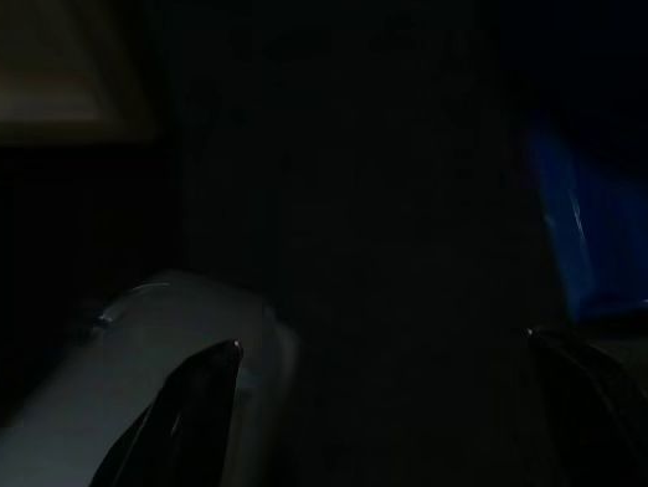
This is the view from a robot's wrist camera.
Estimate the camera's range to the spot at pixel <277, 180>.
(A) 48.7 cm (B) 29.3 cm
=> A
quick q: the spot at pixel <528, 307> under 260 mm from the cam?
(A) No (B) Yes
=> A
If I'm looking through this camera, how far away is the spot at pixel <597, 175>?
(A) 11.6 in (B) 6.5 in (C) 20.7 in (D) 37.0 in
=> C
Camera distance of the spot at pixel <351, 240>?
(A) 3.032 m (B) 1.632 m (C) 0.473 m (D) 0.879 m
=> C
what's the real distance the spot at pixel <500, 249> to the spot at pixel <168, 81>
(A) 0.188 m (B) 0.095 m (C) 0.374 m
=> C
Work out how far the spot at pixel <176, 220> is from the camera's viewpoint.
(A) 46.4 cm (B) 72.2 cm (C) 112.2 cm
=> A
